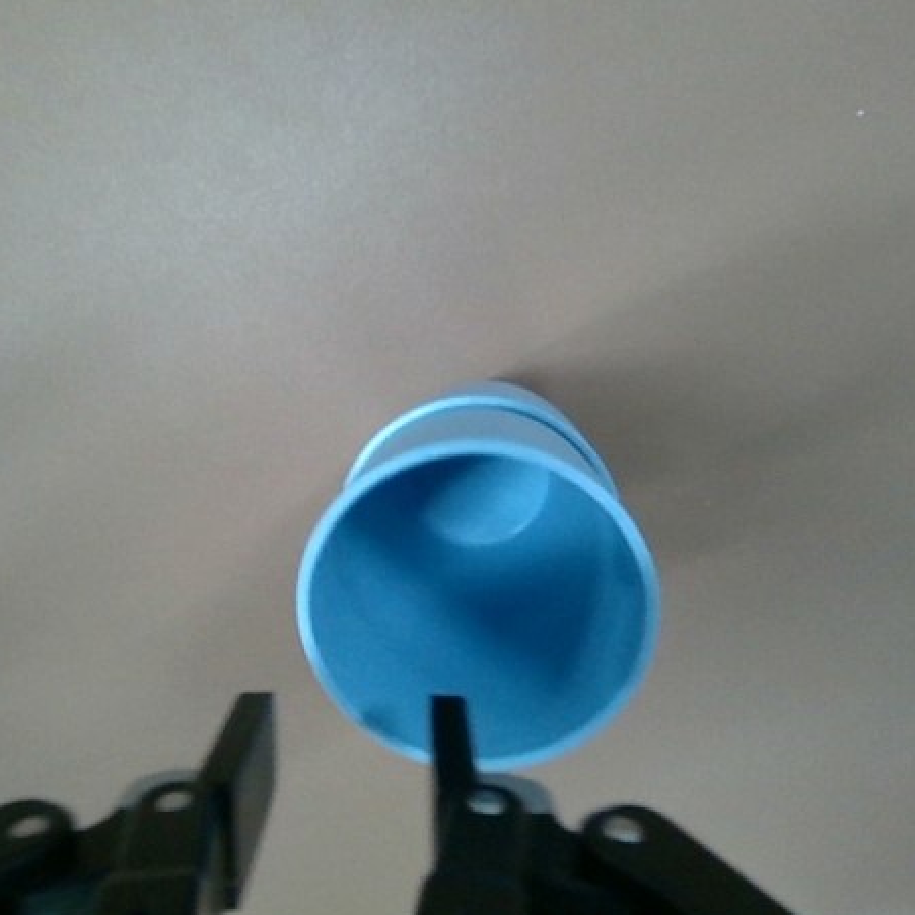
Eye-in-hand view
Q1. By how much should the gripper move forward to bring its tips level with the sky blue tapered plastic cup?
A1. In the pointing direction, the distance still to close between the jaws and the sky blue tapered plastic cup is 137 mm.

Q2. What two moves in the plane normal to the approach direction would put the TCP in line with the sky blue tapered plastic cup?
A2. Lining up the fingers on the sky blue tapered plastic cup means moving them 40 mm to the right and 2 mm up.

